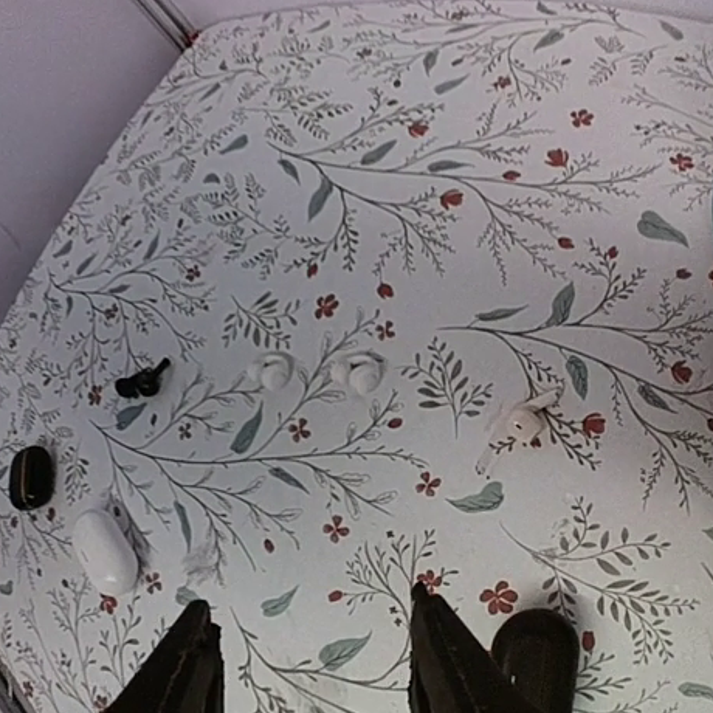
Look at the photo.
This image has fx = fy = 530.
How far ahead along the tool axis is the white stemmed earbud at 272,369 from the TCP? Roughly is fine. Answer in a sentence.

It's 0.22 m.

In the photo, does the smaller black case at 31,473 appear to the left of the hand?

Yes

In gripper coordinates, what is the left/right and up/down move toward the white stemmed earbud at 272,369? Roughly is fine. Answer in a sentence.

It's 0.02 m to the left and 0.06 m down.

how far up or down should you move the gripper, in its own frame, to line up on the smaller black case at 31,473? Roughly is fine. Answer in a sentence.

The gripper's vertical error to the smaller black case at 31,473, expressed in its own frame, is 0.16 m down.

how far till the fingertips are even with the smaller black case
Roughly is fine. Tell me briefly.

Close to 0.24 m.

